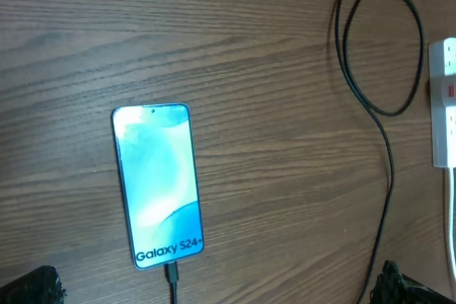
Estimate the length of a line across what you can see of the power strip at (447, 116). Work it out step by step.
Physical size ≈ 20.1 cm
Endpoints: (445, 40), (449, 167)
Apparent size = √((449 - 445)² + (167 - 40)²) = 127 px
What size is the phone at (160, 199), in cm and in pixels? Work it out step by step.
Physical size ≈ 15.6 cm
Endpoints: (149, 106), (168, 261)
Apparent size = √((168 - 149)² + (261 - 106)²) = 156 px
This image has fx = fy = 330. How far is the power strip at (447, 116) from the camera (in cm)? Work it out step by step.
Distance from the camera = focal length × physical size / apparent size = 330 × 20.1 / 127 = 52.2 cm
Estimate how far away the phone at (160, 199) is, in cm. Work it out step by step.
Distance from the camera = focal length × physical size / apparent size = 330 × 15.6 / 156 = 33.0 cm
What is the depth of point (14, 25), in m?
0.266
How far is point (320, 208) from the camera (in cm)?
44.0
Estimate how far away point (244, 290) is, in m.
0.392
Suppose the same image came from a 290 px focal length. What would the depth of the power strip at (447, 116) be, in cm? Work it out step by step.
Distance from the camera = focal length × physical size / apparent size = 290 × 20.1 / 127 = 45.9 cm
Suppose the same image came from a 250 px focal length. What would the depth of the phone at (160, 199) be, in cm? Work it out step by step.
Distance from the camera = focal length × physical size / apparent size = 250 × 15.6 / 156 = 25.0 cm
